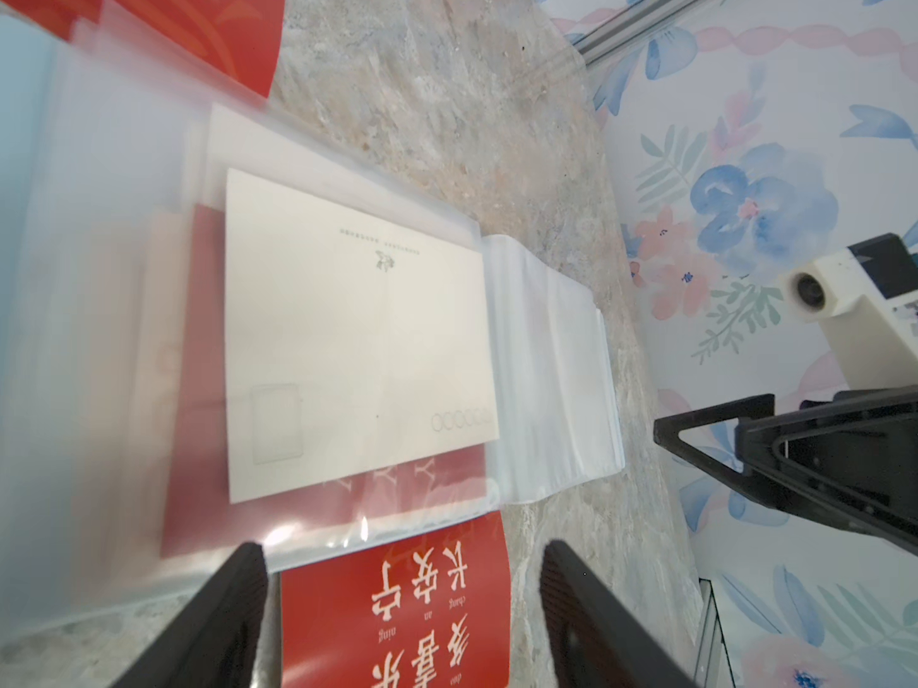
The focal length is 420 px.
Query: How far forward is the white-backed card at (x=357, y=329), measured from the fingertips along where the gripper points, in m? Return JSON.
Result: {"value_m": 0.079}
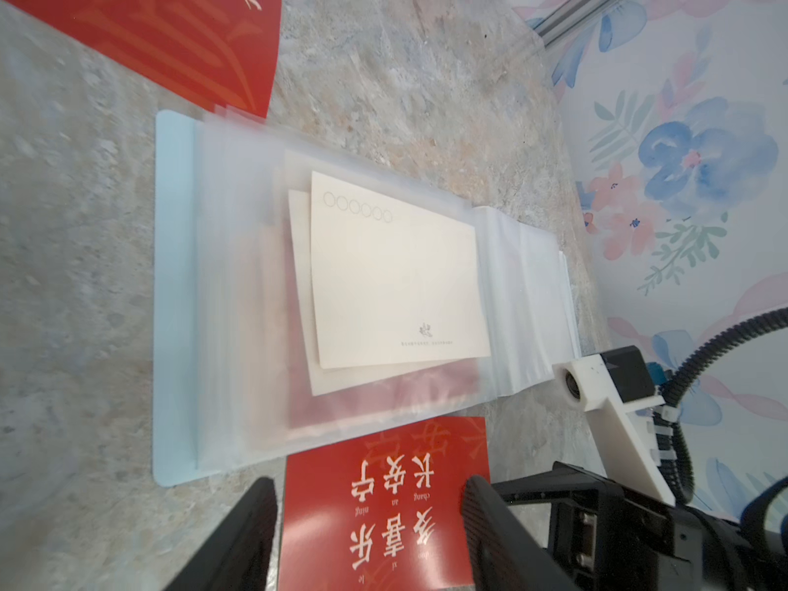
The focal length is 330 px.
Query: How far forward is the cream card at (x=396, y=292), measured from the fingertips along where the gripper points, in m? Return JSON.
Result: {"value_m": 0.109}
